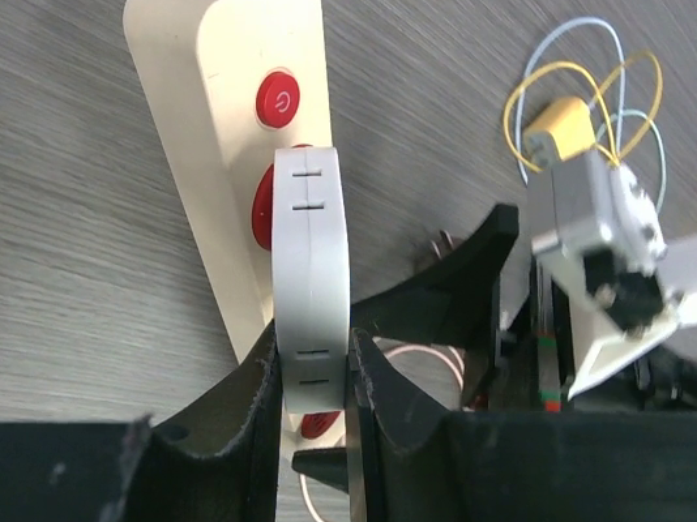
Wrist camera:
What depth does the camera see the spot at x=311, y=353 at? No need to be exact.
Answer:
Roughly 0.13 m from the viewpoint.
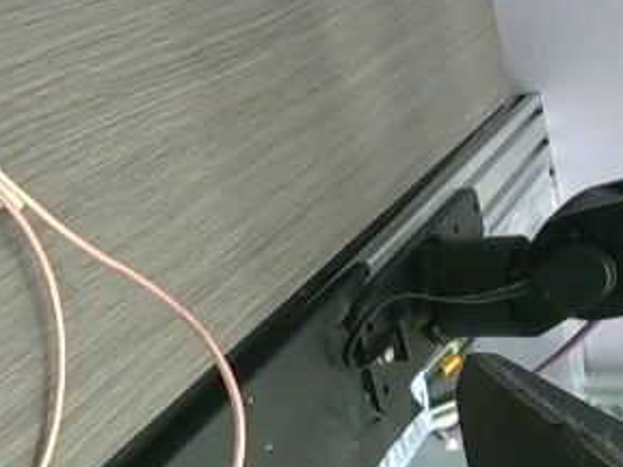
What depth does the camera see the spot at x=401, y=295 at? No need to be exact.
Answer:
Roughly 0.50 m from the viewpoint.
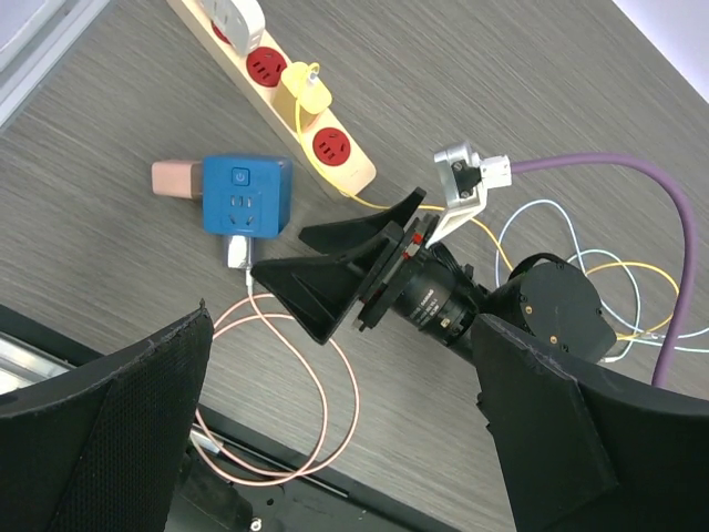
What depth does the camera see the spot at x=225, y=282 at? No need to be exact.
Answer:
Roughly 0.39 m from the viewpoint.
